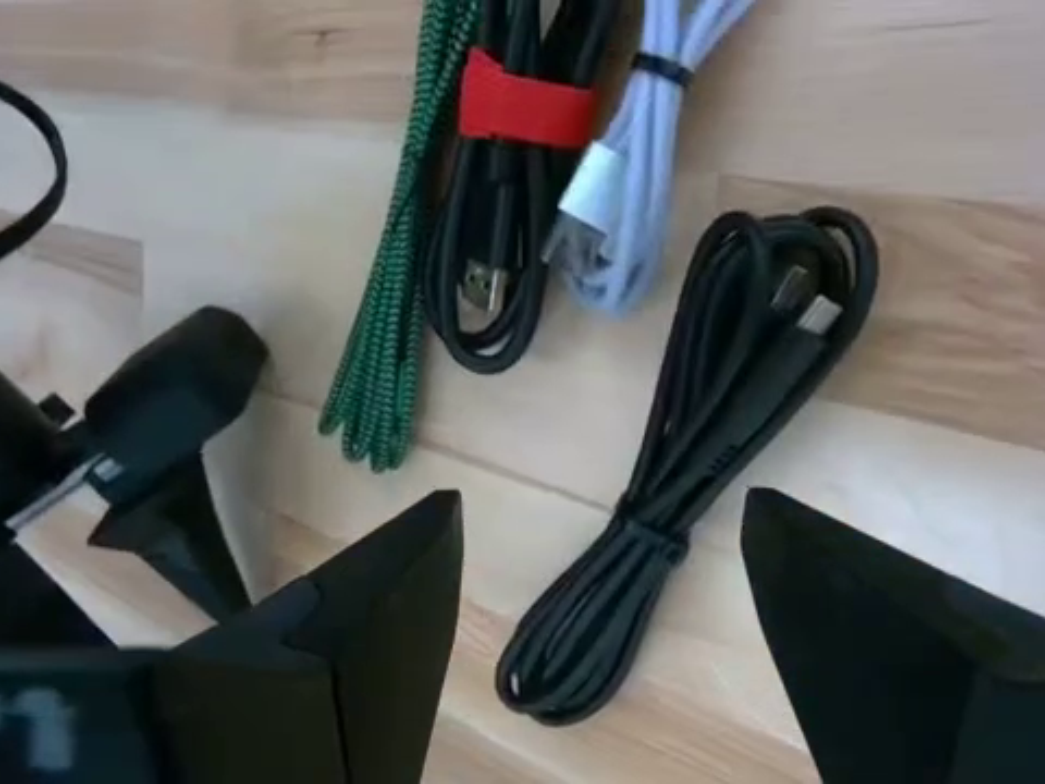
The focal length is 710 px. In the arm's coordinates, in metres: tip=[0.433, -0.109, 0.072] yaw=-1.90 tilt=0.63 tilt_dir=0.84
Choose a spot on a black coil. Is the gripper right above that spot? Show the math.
Black coil: pixel (682, 471)
Spot straight below the gripper: (728, 463)
Error right in the image ≈ -0.011 m
Error up in the image ≈ -0.003 m
Image right, in the arm's axes = (cos(yaw), sin(yaw)) = (cos(-1.90), sin(-1.90)) = (-0.323, -0.946)
Image up, in the arm's axes = (-sin(yaw), cos(yaw)) = (0.946, -0.323)
Move = error right × image right + error up × image up = -0.011 × (-0.323, -0.946) + (-0.003) × (0.946, -0.323) = (0.001, 0.011) m
Goal = tip + move = (0.433, -0.109) + (0.001, 0.011) = (0.434, -0.098) m
Distance to move = √(0.001² + 0.011²) = 0.011 m
Lined up (within 0.02 m)? 0.011 < 0.02, so yes
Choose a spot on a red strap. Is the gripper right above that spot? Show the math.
Red strap: pixel (530, 103)
Spot straight below the gripper: (728, 463)
Error right in the image ≈ -0.042 m
Error up in the image ≈ 0.079 m
Image right, in the arm's axes = (cos(yaw), sin(yaw)) = (cos(-1.90), sin(-1.90)) = (-0.323, -0.946)
Image up, in the arm's axes = (-sin(yaw), cos(yaw)) = (0.946, -0.323)
Move = error right × image right + error up × image up = -0.042 × (-0.323, -0.946) + 0.079 × (0.946, -0.323) = (0.088, 0.014) m
Goal = tip + move = (0.433, -0.109) + (0.088, 0.014) = (0.521, -0.095) m
Distance to move = √(0.088² + 0.014²) = 0.089 m
Lined up (within 0.02 m)? 0.089 ≥ 0.02, so no
